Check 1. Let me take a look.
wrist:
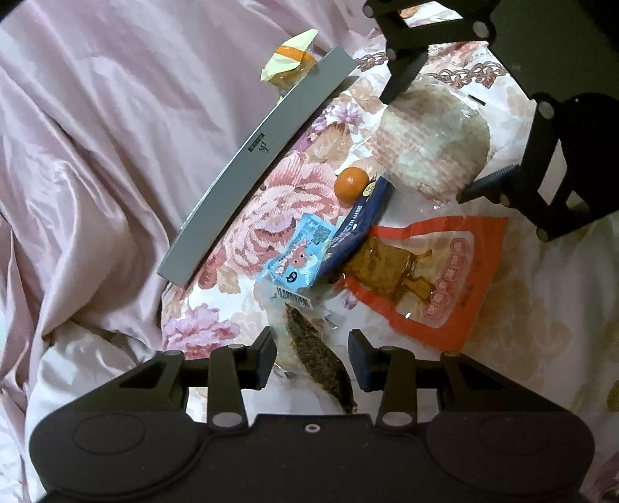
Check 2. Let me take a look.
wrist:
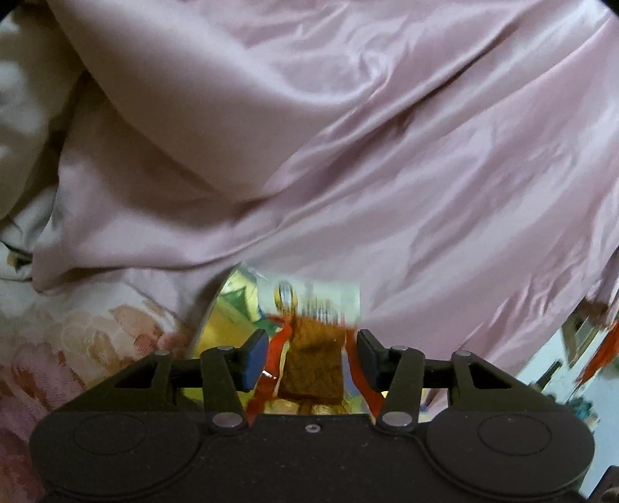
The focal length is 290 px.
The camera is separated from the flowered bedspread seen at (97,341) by 12.4 centimeters.
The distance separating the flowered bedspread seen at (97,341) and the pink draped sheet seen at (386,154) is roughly 29.6 centimeters.
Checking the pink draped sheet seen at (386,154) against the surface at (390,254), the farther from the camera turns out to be the surface at (390,254).
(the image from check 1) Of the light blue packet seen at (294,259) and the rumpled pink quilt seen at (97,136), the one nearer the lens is the light blue packet.
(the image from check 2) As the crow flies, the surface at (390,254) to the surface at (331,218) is 10.7 centimeters.
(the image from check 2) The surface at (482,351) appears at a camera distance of 58.8 centimeters.
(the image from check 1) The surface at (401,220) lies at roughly 22.4 centimeters from the camera.
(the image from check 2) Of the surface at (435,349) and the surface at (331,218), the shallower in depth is the surface at (331,218).
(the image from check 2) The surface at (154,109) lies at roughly 11.0 centimeters from the camera.
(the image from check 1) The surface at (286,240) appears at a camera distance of 29.7 centimeters.
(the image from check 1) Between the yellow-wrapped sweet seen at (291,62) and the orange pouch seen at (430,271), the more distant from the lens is the yellow-wrapped sweet.
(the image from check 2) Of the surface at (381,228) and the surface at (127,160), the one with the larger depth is the surface at (381,228).
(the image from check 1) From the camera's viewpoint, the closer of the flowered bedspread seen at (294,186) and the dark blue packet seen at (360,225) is the dark blue packet.
